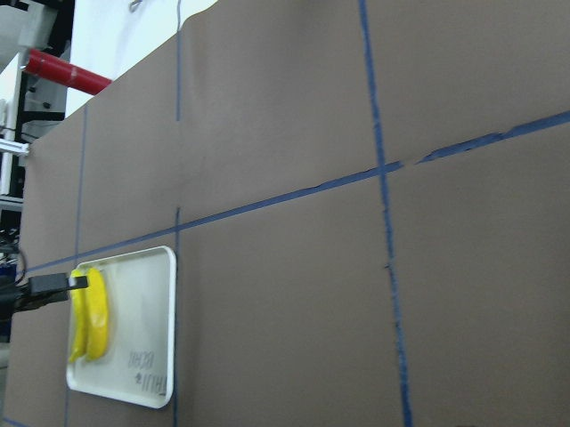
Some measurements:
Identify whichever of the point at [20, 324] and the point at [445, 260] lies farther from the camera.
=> The point at [20, 324].
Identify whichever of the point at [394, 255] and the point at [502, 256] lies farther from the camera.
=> The point at [394, 255].
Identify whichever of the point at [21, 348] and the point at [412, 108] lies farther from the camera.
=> The point at [21, 348].
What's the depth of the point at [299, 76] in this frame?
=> 23.1 in.
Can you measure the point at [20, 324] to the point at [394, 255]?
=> 44.8 in.
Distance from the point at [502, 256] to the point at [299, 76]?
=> 14.1 in.
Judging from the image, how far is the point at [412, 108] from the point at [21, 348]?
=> 46.7 in.
